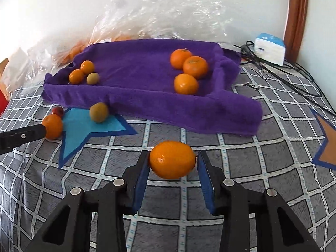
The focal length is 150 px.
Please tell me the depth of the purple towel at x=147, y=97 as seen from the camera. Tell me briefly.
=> Depth: 16.8 centimetres.
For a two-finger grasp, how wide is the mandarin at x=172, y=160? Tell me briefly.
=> Close to 3.6 centimetres.
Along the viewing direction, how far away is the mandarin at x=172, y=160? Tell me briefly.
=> The depth is 10.5 centimetres.
